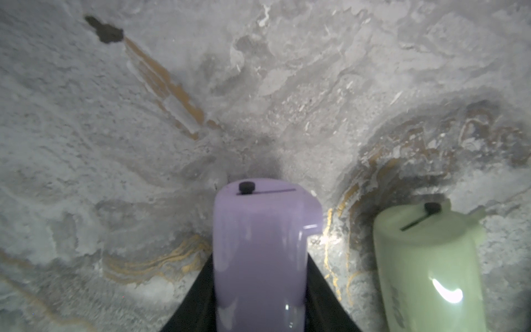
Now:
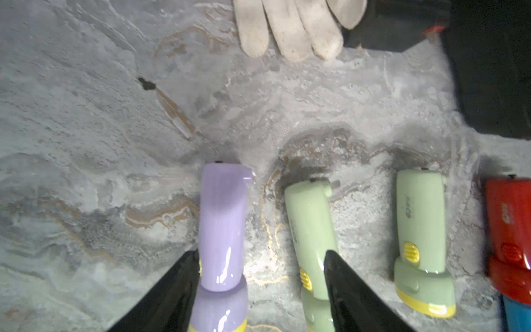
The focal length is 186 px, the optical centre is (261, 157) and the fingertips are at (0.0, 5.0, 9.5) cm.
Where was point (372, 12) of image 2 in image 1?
out of view
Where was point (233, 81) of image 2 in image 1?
[273, 14]
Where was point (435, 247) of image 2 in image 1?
out of view
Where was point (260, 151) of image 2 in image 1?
[325, 152]
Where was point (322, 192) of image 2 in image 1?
[472, 246]
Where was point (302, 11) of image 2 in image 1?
out of view
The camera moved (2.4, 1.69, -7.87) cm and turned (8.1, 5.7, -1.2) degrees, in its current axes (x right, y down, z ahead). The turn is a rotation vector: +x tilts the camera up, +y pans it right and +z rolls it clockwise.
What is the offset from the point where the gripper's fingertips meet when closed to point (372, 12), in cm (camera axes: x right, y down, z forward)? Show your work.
Match in image 1: out of view, so can't triangulate
Depth by eye ≈ 14.9 cm
Right of the camera ≈ 8.9 cm
Down from the camera ≈ -10.9 cm
Offset = (right, down, depth) − fingertips = (8.9, -10.9, 14.9) − (0.0, 5.0, 9.5) = (8.9, -15.9, 5.4) cm
Between the fingers? no
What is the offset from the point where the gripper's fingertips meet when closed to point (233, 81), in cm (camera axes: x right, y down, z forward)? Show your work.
Match in image 1: (273, 14)
Lens distortion: small
With the camera's turn undone = (273, 14) rotated by (-8.1, -5.7, 1.2) degrees = (257, 52)
Shift in y = 52 − 81 = -29 px
Pixels from centre = 52 − 157 = -105 px
Depth = (focal length × move down − pixels from centre × move ahead) / shift = (186 × 1.69 − (-105) × (-7.87)) / (-29) = (314.34 − 826.35) / (-29) = -512.01 / (-29) = 17.7 cm
Right of the camera ≈ -2.7 cm
Down from the camera ≈ -6.7 cm
Offset = (right, down, depth) − fingertips = (-2.7, -6.7, 17.7) − (0.0, 5.0, 9.5) = (-2.7, -11.7, 8.2) cm
Between the fingers? no
